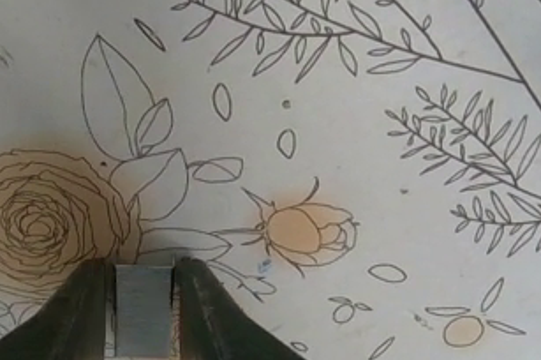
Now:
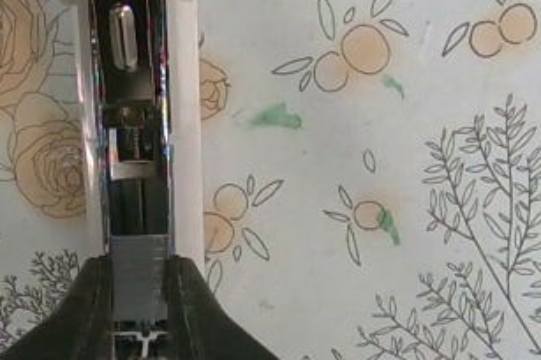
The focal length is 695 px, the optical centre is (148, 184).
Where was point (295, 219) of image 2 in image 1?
out of view
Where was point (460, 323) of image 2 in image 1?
out of view
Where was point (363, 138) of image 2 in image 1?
out of view
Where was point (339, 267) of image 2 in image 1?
out of view
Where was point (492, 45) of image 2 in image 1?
out of view
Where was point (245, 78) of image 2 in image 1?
out of view
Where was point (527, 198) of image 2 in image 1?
out of view
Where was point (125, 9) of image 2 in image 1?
out of view
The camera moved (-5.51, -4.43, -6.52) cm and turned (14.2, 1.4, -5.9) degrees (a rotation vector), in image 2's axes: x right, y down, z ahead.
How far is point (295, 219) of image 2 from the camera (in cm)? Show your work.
Match in image 1: out of view, so can't triangulate
Depth ≈ 18.3 cm
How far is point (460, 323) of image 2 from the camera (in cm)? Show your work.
Match in image 1: out of view, so can't triangulate
Depth ≈ 18.8 cm
